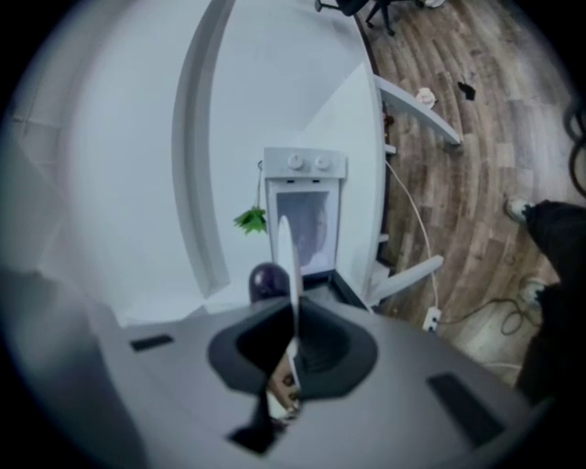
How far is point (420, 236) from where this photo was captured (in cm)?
73.2

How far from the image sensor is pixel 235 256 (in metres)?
0.898

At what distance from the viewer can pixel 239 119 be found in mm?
660

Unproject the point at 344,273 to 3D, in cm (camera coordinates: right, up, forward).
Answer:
(17.8, -14.9, 46.2)

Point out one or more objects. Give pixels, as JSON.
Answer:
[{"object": "open microwave", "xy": [308, 215]}, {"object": "plate", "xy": [285, 252]}]

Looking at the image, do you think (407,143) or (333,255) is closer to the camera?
(333,255)

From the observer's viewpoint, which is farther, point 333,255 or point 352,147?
point 333,255

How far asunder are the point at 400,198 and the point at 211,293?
1504 millimetres

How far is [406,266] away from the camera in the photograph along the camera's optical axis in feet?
2.795

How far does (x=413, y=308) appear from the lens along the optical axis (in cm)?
78.3

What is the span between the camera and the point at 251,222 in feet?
1.568

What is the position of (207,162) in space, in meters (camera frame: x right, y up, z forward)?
(-0.520, 0.411, 0.695)

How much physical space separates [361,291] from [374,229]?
202 millimetres

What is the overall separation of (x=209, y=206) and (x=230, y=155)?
336 mm

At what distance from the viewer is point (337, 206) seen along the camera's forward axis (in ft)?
1.470

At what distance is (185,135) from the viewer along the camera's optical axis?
0.603 meters

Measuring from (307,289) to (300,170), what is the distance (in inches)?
14.98
